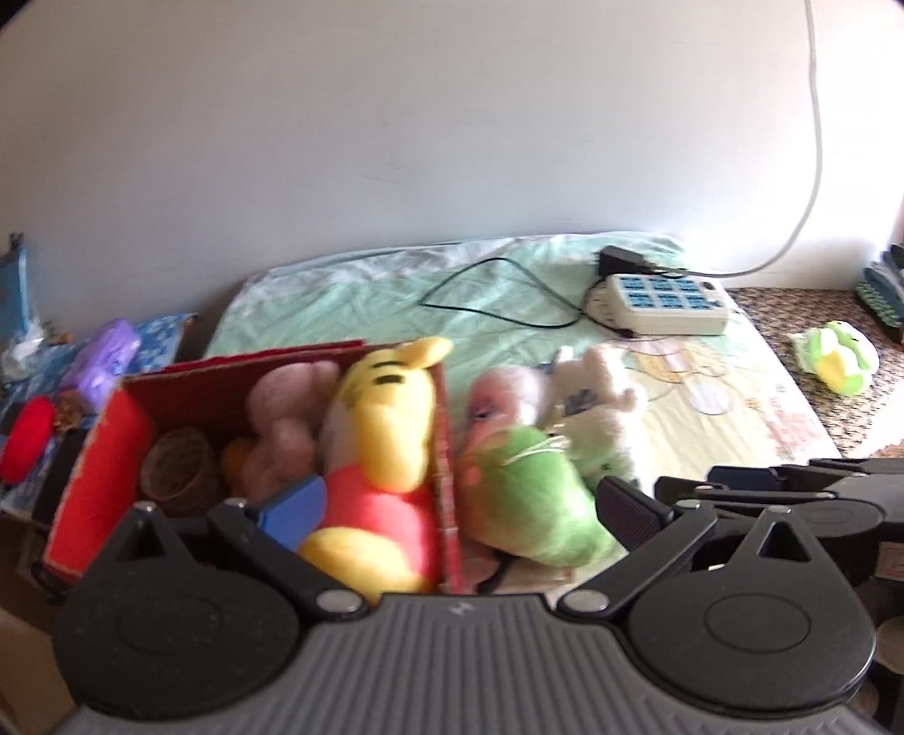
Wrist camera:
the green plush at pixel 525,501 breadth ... 8.1 cm
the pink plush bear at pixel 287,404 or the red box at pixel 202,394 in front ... The pink plush bear
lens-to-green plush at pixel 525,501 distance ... 23.4 cm
